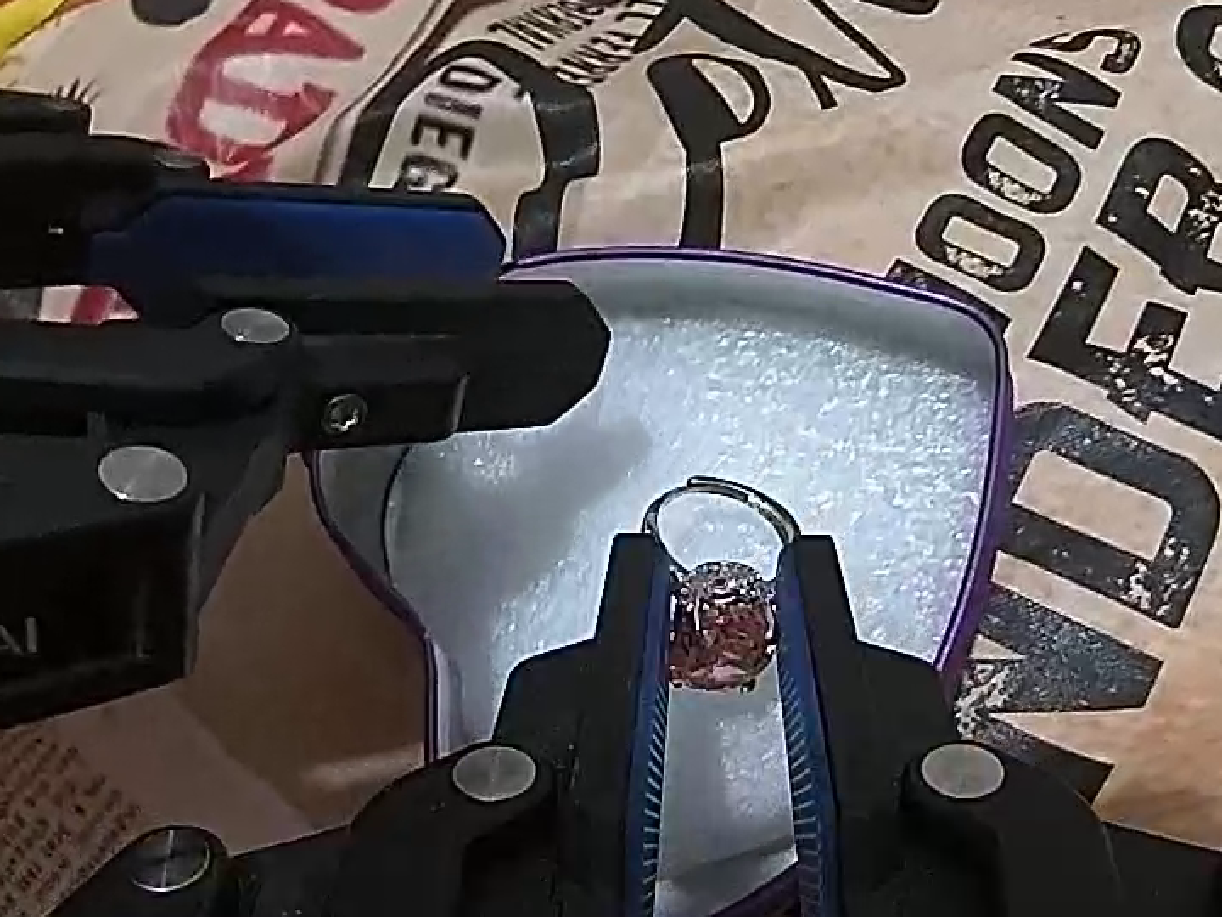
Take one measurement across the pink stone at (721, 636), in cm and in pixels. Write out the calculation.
True size ≈ 1.6 cm
Opposite edges: (721, 562), (721, 690)
Size in pixels = 690 − 562 = 128 px
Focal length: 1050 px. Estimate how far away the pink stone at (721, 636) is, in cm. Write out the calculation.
Distance from the camera = focal length × true size ÷ size in pixels = 1050 × 1.6 ÷ 128 = 13.1 cm
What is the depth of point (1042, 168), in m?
0.188
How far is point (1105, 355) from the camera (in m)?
0.169
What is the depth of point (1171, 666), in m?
0.142
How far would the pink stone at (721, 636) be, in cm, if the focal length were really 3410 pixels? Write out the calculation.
Distance from the camera = focal length × true size ÷ size in pixels = 3410 × 1.6 ÷ 128 = 42.6 cm
